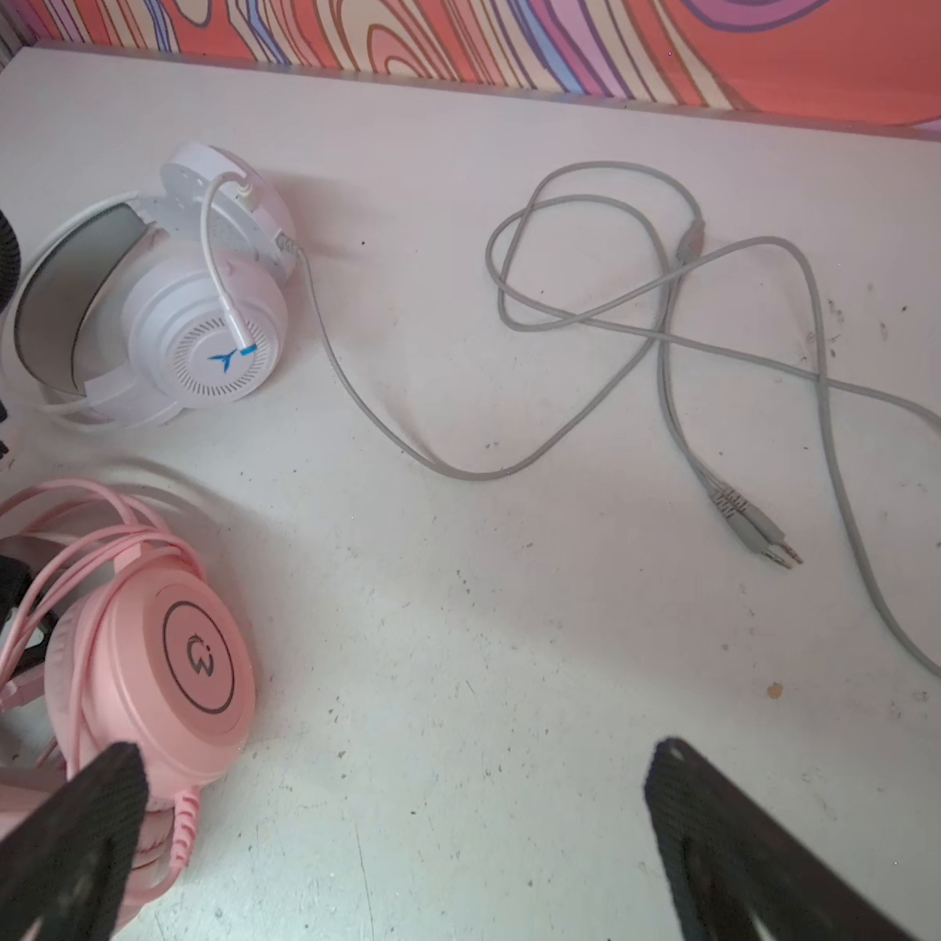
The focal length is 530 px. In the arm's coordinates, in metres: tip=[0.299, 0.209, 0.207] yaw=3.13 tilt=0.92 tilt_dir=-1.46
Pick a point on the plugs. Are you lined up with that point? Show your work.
Plugs: at (757, 531)
Going straight down, the gripper lands at: (447, 748)
Error right in the picture ~ 0.170 m
Error up in the picture ~ 0.098 m
Picture right, in the arm's axes = (cos(yaw), sin(yaw)) = (cos(3.13), sin(3.13)) = (-1.000, 0.012)
Picture up, in the arm's axes = (-sin(yaw), cos(yaw)) = (-0.012, -1.000)
Move = error right * picture right + error up * picture up = 0.170 * (-1.000, 0.012) + 0.098 * (-0.012, -1.000) = (-0.171, -0.096) m
Target = tip + move = (0.299, 0.209) + (-0.171, -0.096) = (0.128, 0.113) m
Length of the move = sqrt((-0.171)**2 + (-0.096)**2) = 0.196 m
Lined up (within 0.02 m)? 0.196 >= 0.02, so no
